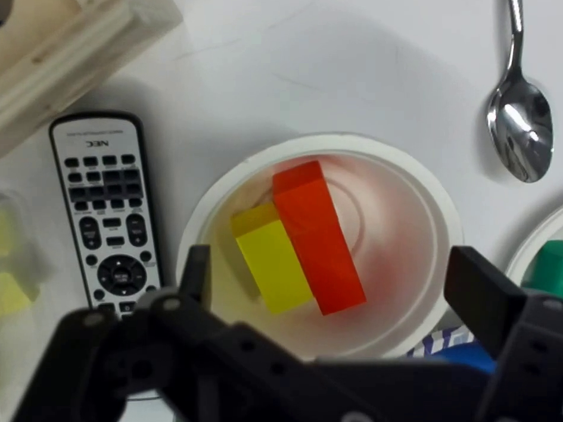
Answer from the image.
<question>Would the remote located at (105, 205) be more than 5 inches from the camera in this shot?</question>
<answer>yes</answer>
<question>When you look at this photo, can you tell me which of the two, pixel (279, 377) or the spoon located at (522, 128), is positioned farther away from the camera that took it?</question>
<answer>The spoon located at (522, 128) is deeper.</answer>
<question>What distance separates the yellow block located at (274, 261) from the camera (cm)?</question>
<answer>25.7 centimetres.</answer>
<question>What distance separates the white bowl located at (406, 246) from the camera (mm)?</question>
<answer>268 millimetres or so.</answer>
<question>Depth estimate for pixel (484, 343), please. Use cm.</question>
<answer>That's 14.1 centimetres.</answer>
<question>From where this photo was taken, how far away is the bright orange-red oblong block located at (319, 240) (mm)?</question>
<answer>Maybe 255 millimetres.</answer>
